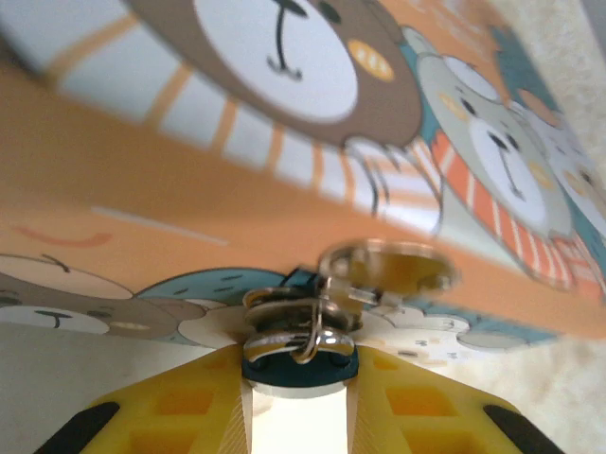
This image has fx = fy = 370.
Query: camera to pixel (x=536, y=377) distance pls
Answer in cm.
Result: 22.8 cm.
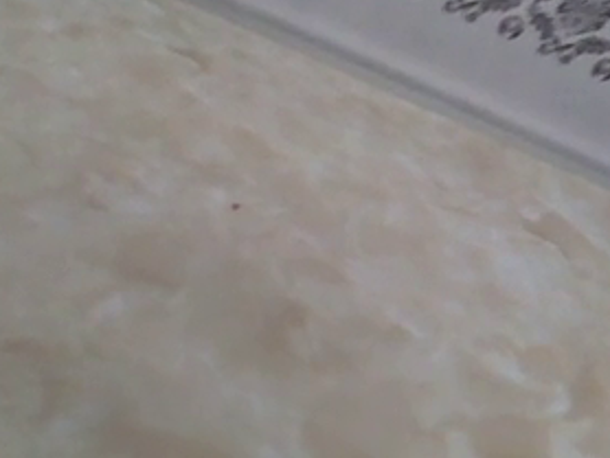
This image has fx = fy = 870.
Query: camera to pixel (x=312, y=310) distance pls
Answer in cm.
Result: 37.9 cm.
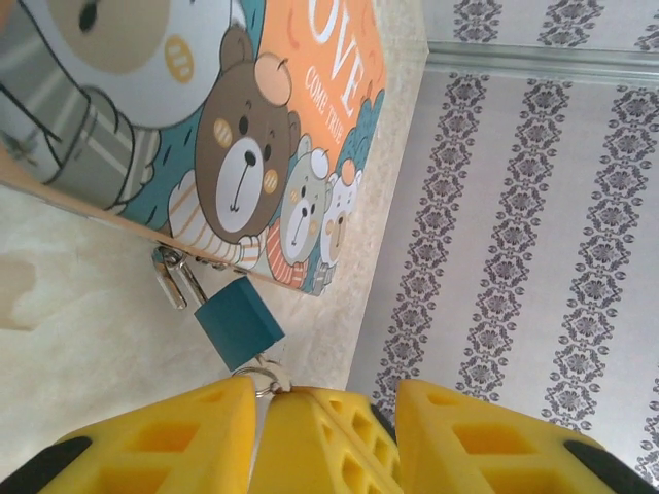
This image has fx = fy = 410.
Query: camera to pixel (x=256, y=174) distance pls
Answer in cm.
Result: 11.8 cm.
